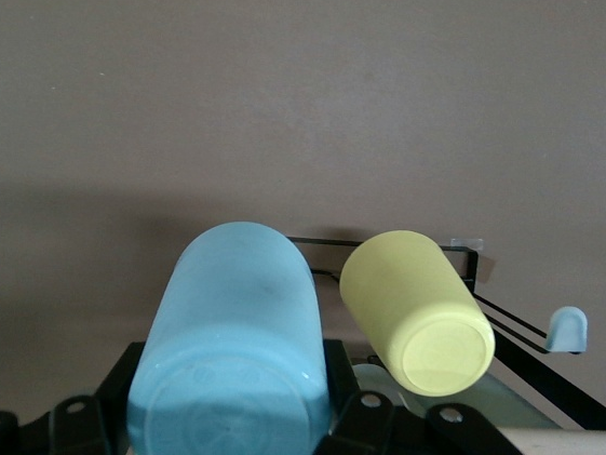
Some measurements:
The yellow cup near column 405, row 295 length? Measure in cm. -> around 10.0 centimetres
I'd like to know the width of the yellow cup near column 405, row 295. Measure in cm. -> around 6.1 centimetres
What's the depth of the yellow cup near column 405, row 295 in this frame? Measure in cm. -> around 22.6 centimetres
